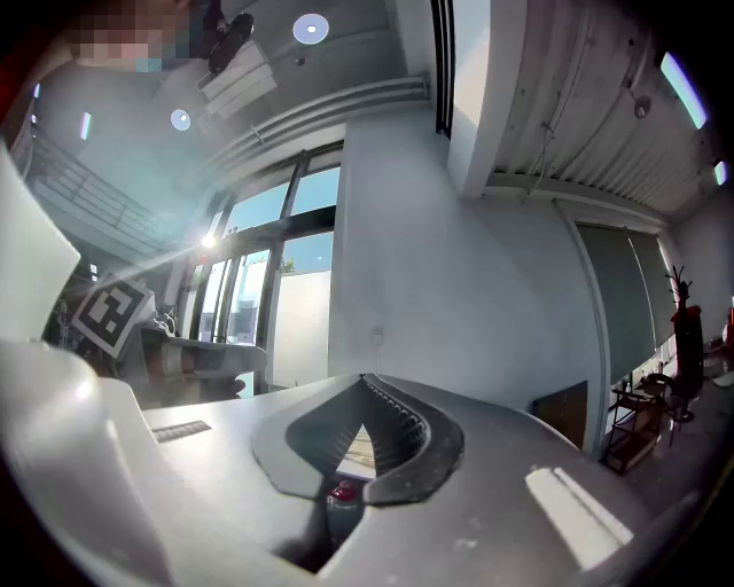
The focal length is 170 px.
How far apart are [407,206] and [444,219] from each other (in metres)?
0.344

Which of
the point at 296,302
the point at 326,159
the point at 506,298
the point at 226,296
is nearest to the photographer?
the point at 506,298

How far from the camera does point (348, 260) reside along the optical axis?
1.405m

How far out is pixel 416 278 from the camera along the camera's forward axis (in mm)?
1247

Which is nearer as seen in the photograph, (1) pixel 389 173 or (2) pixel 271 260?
(1) pixel 389 173

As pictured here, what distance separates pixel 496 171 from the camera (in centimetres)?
124.4

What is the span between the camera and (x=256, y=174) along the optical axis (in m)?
2.865

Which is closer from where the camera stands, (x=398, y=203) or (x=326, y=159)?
(x=398, y=203)

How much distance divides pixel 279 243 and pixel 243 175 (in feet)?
8.280

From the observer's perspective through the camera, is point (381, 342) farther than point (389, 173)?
No

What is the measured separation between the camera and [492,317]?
104.8 cm

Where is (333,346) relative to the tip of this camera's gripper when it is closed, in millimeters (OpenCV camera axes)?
(-235, 364, 1124)

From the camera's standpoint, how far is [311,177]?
236.4cm

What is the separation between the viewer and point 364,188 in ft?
5.291

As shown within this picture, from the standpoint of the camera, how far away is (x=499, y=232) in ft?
3.943

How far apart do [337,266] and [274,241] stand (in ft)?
4.068

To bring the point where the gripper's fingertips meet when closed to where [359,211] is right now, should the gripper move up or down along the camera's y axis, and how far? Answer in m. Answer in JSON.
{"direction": "up", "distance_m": 0.792}

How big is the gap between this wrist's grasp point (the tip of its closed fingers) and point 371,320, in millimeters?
1141

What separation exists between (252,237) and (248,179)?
2041mm

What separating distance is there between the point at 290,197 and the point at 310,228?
2.521ft

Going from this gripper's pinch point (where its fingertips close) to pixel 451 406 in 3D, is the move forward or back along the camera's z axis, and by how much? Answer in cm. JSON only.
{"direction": "back", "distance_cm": 4.3}

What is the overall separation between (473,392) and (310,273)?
5.957 feet

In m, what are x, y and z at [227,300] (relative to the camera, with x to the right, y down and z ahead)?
(-1.876, 0.144, 1.982)

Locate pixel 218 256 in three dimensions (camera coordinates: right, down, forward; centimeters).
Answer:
(-239.8, -55.6, 228.8)

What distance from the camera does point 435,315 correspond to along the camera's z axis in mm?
1143

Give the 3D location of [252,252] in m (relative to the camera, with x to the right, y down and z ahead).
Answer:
(-1.564, -0.521, 2.120)

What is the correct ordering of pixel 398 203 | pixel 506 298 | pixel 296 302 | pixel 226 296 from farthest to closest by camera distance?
1. pixel 226 296
2. pixel 296 302
3. pixel 398 203
4. pixel 506 298
